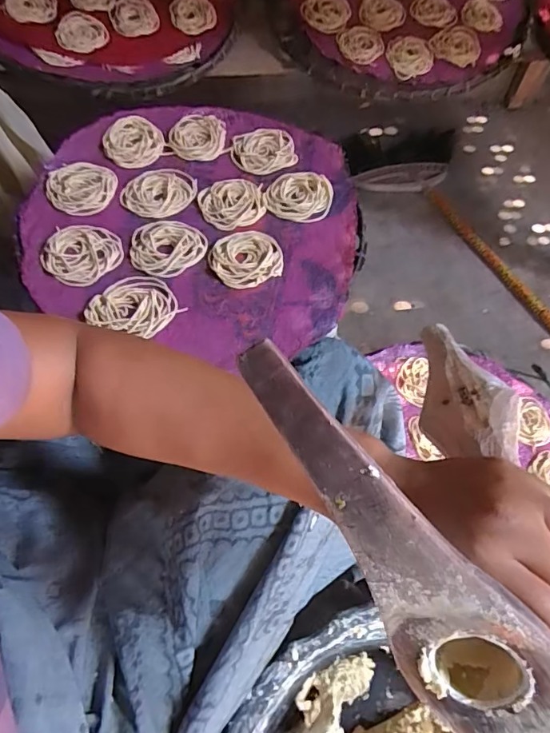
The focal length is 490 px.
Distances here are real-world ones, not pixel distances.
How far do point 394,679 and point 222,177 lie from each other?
0.662m

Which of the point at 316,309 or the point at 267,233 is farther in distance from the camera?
the point at 267,233

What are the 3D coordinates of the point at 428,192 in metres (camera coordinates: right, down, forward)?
(0.347, -0.386, 1.094)

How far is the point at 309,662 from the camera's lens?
51.6cm

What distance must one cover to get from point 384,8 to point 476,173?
0.492 m

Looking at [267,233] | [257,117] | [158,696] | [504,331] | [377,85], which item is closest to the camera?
[158,696]

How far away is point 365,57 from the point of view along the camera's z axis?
2.358ft

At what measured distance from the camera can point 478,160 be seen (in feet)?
3.805

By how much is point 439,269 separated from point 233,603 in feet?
2.614

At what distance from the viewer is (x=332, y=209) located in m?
0.520

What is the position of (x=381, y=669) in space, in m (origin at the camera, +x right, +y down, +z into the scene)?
(0.144, 0.405, 0.625)

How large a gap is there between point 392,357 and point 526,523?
535 millimetres

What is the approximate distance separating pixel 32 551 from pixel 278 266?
32.6 cm

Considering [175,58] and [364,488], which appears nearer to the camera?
[364,488]

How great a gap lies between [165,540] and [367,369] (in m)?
0.223

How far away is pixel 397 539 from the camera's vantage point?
0.189 meters

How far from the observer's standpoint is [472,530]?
0.212 metres

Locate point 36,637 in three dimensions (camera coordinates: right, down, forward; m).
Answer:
(-0.162, 0.186, 0.329)

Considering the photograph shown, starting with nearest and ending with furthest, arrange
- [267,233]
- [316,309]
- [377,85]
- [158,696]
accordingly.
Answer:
[158,696], [316,309], [267,233], [377,85]

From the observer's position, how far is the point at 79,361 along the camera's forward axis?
31.2 centimetres

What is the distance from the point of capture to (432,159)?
1137 mm

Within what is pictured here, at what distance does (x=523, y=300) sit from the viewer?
3.090ft

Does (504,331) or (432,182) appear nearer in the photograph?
(504,331)
